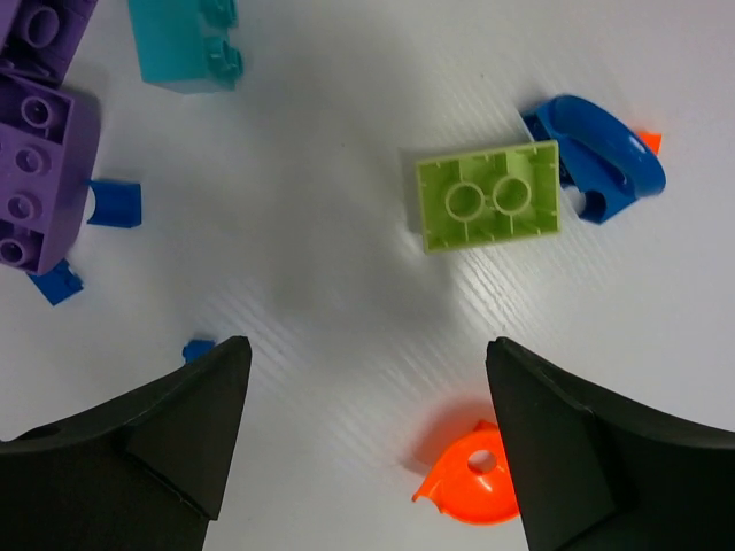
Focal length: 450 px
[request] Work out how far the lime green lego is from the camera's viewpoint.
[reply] ~151 mm.
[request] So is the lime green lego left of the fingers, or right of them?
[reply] Right.
